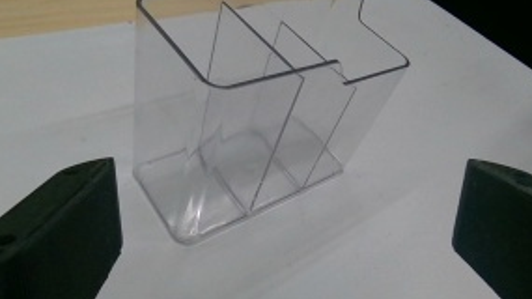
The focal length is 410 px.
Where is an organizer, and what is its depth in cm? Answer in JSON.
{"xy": [290, 109], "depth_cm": 16.9}
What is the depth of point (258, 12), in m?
0.199
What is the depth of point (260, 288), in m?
0.202
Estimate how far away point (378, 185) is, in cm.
27.1
